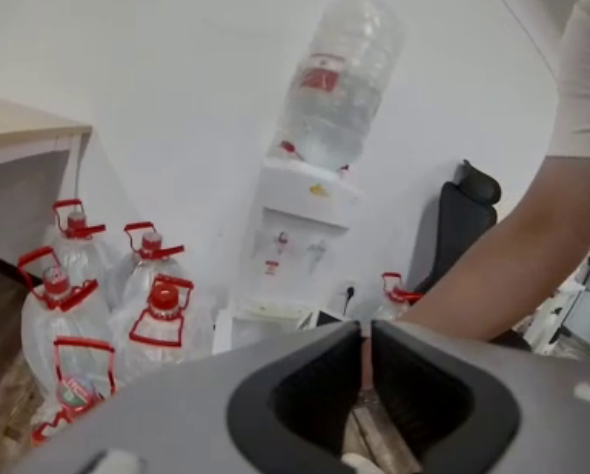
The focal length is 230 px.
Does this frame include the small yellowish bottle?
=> Nope
Could you estimate how far the upturned bottle is from the camera in centimetres? Roughly is fine.
=> Approximately 50 cm
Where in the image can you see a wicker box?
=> I don't see any wicker box in this image.
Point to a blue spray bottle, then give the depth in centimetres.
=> This image doesn't seem to have a blue spray bottle in it.
